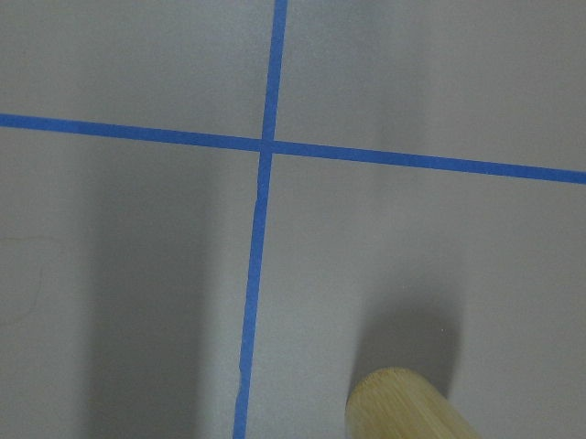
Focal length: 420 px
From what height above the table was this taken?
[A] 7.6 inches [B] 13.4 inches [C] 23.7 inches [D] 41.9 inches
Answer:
B
